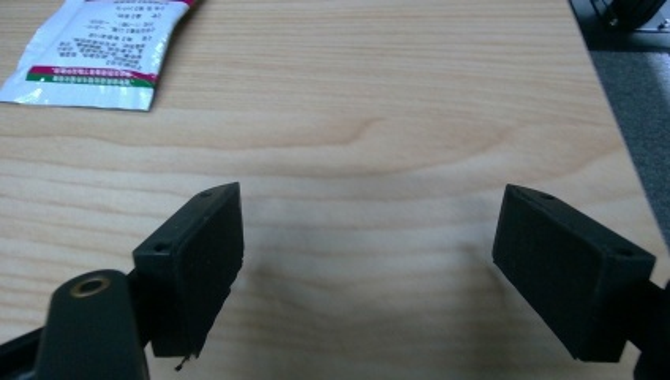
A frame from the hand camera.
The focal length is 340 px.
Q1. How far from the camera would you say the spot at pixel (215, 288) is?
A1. 77 millimetres.

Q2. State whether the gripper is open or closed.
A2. Open

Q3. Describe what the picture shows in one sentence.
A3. A black two-fingered gripper is held over a light wood-grain tabletop, with a white printed sachet lying near the top left corner.

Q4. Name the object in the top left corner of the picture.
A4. A white printed sachet

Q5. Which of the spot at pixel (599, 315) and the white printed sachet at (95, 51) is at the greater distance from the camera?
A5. The white printed sachet at (95, 51).

